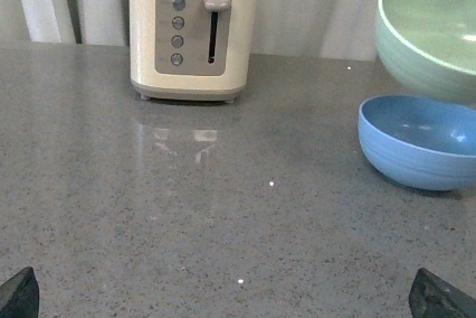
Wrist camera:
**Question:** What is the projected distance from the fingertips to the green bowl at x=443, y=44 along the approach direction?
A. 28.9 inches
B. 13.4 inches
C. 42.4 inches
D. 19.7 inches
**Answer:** B

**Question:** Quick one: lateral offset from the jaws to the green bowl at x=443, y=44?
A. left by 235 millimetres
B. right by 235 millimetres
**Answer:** B

